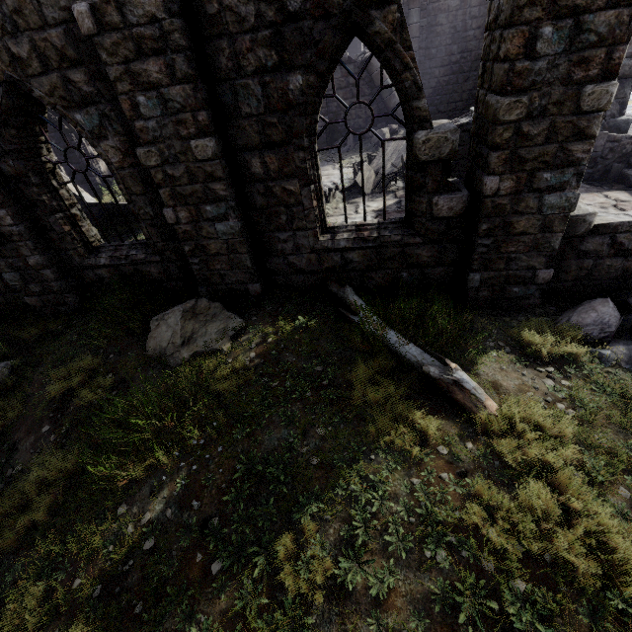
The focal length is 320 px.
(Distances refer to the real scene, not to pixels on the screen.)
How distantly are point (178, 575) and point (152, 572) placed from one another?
0.36 metres

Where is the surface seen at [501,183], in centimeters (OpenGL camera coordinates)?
(278, 199, -475)

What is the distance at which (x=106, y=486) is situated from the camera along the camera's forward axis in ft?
12.3

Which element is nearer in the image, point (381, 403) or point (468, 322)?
point (381, 403)

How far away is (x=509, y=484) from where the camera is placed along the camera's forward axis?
336 centimetres

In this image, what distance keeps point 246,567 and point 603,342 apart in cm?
602

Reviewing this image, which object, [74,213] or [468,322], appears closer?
[468,322]

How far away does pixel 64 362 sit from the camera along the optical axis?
6.09 meters

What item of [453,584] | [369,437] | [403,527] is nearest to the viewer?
[453,584]

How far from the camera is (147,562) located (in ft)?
11.1

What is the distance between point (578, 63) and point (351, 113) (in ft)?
49.5

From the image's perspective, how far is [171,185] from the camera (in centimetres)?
538

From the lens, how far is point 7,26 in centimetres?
456

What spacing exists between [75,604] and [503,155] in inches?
296

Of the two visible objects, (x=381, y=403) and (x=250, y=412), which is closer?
(x=381, y=403)

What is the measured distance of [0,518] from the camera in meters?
4.14

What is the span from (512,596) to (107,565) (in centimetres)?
393

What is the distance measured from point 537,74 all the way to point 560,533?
16.9 feet

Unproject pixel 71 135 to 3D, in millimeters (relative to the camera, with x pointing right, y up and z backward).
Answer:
(-10599, 7815, -13703)

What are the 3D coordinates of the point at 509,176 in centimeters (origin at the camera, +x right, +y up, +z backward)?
(286, 207, -468)

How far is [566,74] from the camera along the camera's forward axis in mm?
3904

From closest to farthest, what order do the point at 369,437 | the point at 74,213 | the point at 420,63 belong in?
the point at 369,437 → the point at 74,213 → the point at 420,63

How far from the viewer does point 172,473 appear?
159 inches
